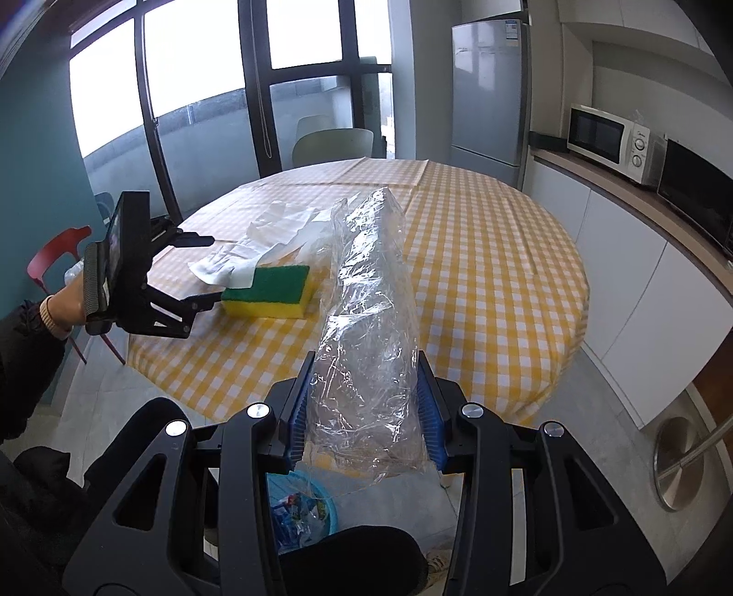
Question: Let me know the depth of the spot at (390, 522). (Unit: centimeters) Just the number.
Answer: 62.3

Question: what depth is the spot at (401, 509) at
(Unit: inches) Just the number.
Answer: 25.8

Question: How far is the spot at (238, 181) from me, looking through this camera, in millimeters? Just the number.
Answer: 2052

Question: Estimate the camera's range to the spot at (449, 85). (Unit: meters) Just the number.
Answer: 1.371

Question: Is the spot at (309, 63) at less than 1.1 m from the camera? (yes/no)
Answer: No

